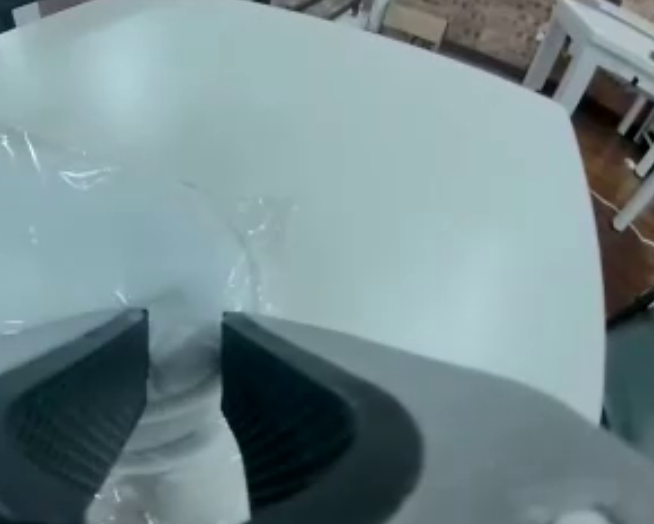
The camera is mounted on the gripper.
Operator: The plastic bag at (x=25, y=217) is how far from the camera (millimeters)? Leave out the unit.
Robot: 132
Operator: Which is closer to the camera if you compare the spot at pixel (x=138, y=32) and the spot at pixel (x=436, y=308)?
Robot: spot at pixel (x=436, y=308)
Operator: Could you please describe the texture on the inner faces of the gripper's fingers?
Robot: The inner faces of the fingers have a ridged texture.
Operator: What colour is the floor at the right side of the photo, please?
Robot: The floor is reddish brown.
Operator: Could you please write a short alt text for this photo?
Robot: A gripper reaches toward clear, crinkled plastic on a table with rounded corners.
